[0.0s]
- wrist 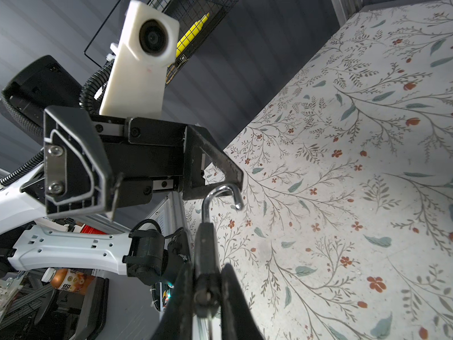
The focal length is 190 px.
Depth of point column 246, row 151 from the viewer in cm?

around 54.6 cm

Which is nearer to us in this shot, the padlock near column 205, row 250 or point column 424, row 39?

the padlock near column 205, row 250

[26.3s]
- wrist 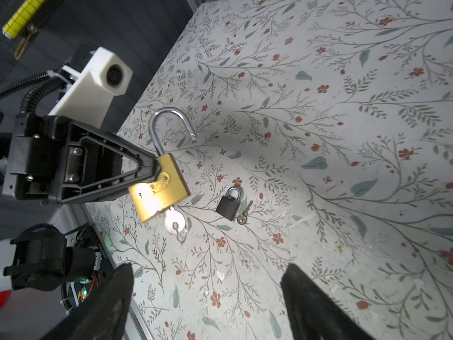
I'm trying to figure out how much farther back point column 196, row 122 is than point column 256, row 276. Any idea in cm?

around 16.1 cm

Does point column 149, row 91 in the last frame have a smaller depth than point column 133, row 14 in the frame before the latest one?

no

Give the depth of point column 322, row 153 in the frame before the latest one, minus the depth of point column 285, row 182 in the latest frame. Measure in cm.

9.1 cm

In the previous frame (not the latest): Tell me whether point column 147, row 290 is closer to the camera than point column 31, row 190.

no

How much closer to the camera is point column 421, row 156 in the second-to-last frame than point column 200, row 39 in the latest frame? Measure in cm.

25.4 cm

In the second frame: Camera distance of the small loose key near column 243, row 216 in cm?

around 30.8 cm

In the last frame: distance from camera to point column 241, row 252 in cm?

around 29.1 cm

